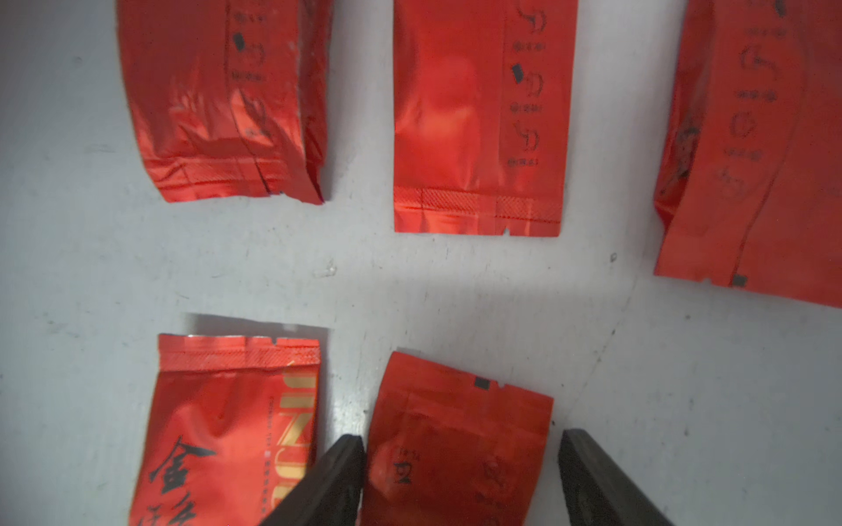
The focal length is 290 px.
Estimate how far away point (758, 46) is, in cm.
7.6
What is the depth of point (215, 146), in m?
0.092
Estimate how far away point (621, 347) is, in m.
0.097
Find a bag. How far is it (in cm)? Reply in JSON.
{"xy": [483, 57], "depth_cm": 8.8}
